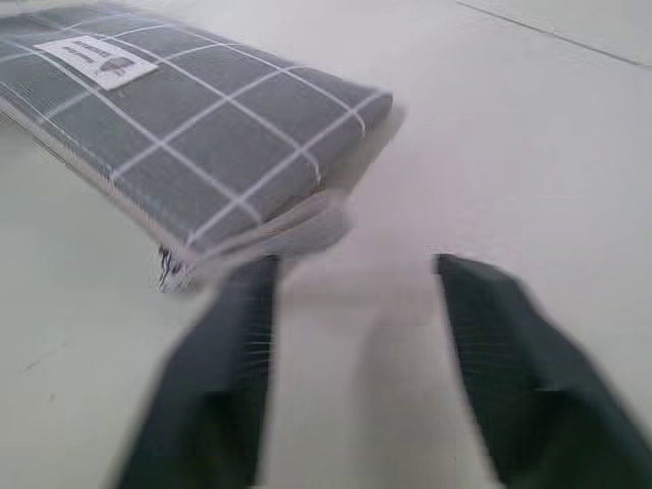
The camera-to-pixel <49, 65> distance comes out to 16.2 centimetres.
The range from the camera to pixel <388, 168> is 16.6 centimetres.
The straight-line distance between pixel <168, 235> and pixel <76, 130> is 5.7 centimetres.
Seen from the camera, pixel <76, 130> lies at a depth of 14.1 centimetres.
